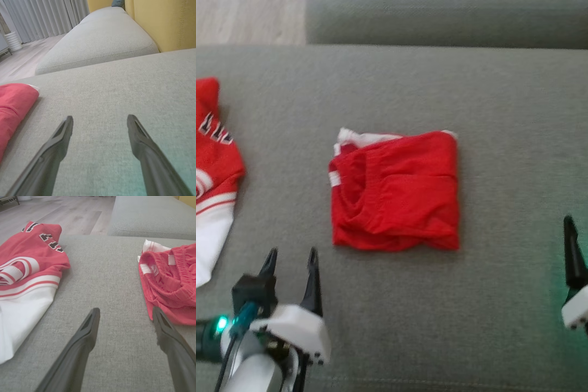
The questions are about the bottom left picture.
Q: Could you tell me how far apart the spot at pixel (78, 215) and the garment at (170, 301) really are? Report lengths in centimeters. A rough figure will do. Number only.
A: 214
Q: The spot at pixel (7, 252) to the spot at pixel (72, 307), how far? Report lengths in centimeters. A rough figure will do. Number only.
A: 16
Q: Quick check: how far is the spot at pixel (0, 382) from the spot at pixel (83, 255)? Report lengths in centimeters. A rough figure will do. Number only.
A: 23
Q: Tell me the distance from the viewpoint to the garment at (170, 301). Report lengths in centimeters. A rough figure will do. Number only.
A: 15
Q: What's the distance from my viewpoint to the spot at pixel (175, 230)? Report lengths in centimeters. A rough figure will do. Number only.
A: 50
